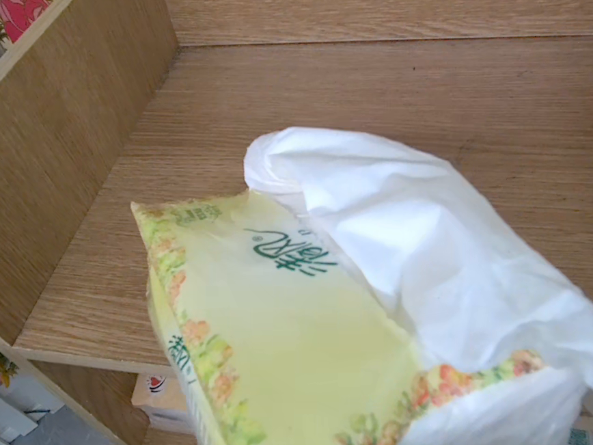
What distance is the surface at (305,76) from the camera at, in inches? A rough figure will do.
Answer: 13in
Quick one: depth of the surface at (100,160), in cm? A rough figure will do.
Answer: 28cm
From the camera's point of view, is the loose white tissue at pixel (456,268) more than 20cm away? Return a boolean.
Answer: false
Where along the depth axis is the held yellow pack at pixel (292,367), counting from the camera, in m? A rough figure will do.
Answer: 0.10m
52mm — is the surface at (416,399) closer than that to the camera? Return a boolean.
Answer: false
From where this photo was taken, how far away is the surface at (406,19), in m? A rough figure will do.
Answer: 0.33m
